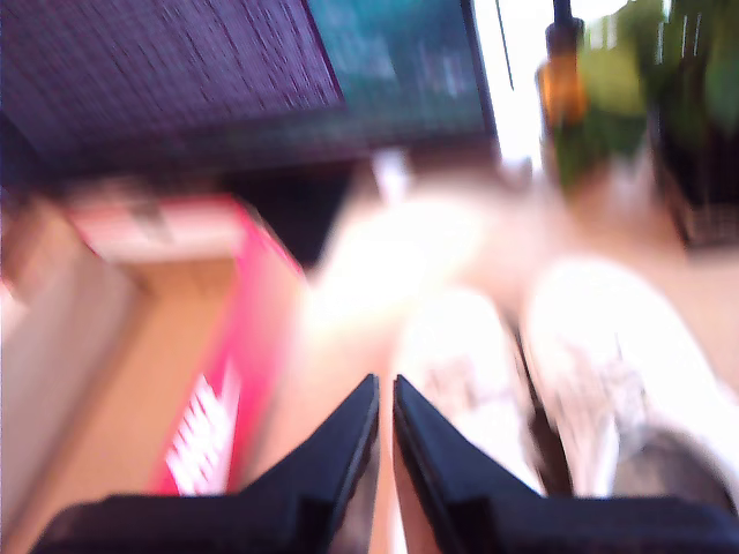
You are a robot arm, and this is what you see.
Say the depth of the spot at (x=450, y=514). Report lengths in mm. 71 mm.
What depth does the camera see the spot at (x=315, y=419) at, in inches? 16.7 in.
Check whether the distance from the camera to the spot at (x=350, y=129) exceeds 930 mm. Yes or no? No.
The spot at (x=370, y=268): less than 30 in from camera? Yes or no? Yes.
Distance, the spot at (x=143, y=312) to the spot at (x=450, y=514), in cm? 57.0 cm.
